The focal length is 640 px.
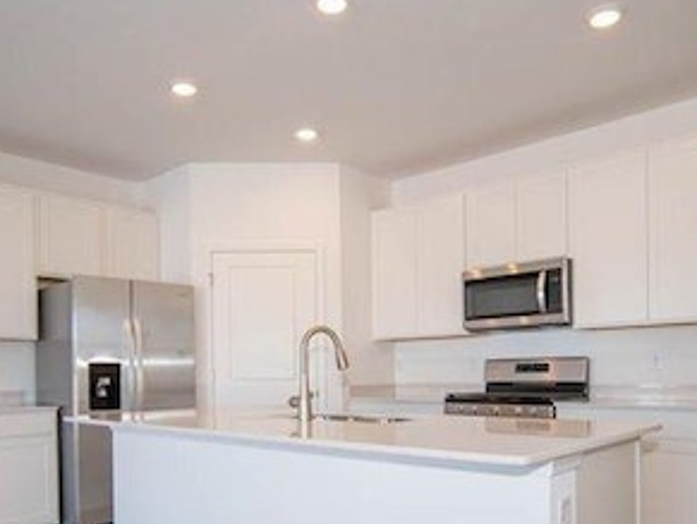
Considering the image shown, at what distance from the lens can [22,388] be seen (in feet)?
14.7

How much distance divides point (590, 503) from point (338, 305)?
332cm

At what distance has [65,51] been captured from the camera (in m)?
3.37

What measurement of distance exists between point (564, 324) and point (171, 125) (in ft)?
9.39

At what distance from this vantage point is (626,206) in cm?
408

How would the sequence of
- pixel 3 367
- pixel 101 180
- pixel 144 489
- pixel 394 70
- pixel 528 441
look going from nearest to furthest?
pixel 528 441, pixel 144 489, pixel 394 70, pixel 3 367, pixel 101 180

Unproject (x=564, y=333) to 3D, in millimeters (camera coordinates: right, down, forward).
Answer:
(1502, 545, 4505)

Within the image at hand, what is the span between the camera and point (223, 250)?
4.99 m

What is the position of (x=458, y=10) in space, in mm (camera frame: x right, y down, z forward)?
(480, -1064, 3138)

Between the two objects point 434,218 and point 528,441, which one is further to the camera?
point 434,218

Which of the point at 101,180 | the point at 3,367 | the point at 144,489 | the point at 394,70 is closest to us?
the point at 144,489

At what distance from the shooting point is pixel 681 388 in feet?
13.0

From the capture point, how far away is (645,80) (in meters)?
3.88

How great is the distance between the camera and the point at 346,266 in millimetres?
5078

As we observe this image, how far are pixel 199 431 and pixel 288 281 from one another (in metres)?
2.66

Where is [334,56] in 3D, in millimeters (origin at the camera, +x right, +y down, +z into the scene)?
(-84, -994, 3527)

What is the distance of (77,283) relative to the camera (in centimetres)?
422

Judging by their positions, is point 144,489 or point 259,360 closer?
point 144,489

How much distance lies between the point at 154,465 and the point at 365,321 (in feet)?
8.85

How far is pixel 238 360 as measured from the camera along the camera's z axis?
15.9 ft

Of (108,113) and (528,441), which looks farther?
(108,113)

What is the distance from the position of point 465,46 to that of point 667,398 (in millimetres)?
2255

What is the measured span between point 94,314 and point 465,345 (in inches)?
109
